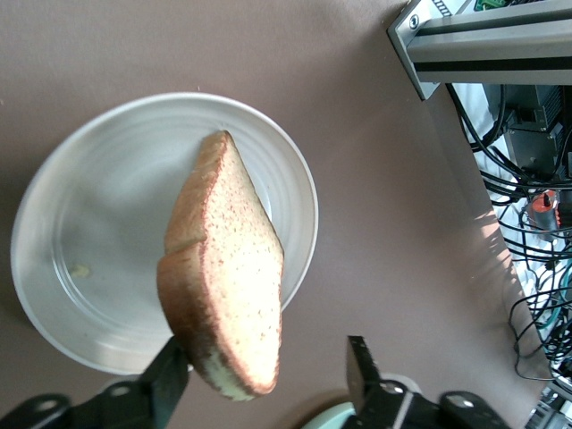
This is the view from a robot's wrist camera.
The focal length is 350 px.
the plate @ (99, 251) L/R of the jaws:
left
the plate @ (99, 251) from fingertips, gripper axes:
left 113 mm, up 35 mm, forward 63 mm
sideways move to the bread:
left 17 mm
